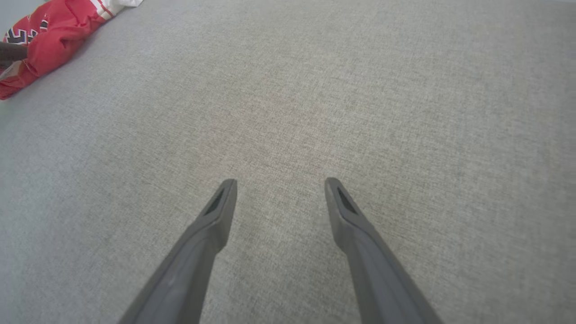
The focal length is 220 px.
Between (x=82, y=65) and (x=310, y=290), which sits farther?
(x=82, y=65)

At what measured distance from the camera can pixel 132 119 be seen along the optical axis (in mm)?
176

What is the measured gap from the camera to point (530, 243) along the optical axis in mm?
89

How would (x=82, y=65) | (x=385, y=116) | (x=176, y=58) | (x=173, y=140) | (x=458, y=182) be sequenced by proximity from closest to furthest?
1. (x=458, y=182)
2. (x=385, y=116)
3. (x=173, y=140)
4. (x=176, y=58)
5. (x=82, y=65)

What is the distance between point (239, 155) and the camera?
13.9 cm

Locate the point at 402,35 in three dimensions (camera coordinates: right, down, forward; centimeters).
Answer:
(8.9, -11.1, 16.7)

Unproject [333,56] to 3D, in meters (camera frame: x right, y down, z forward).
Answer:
(0.034, -0.093, 0.167)

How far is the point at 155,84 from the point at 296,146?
0.149 metres

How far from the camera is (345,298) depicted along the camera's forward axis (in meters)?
0.096

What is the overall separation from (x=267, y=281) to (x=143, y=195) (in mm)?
101

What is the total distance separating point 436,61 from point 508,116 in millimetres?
58

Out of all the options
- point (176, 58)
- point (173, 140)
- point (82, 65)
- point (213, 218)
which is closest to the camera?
point (213, 218)

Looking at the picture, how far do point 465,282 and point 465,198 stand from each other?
3.8 centimetres

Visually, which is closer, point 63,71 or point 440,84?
point 440,84

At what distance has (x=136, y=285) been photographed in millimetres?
119

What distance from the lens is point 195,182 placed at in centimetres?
13.7

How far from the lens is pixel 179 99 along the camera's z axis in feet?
0.573

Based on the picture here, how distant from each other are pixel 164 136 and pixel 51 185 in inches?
4.19

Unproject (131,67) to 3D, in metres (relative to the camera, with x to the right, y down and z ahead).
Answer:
(-0.157, -0.110, 0.213)

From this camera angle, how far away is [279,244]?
11.1 centimetres

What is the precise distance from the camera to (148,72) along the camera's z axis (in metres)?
0.202

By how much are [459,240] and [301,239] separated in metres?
0.071

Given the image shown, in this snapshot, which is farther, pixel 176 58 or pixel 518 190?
pixel 176 58
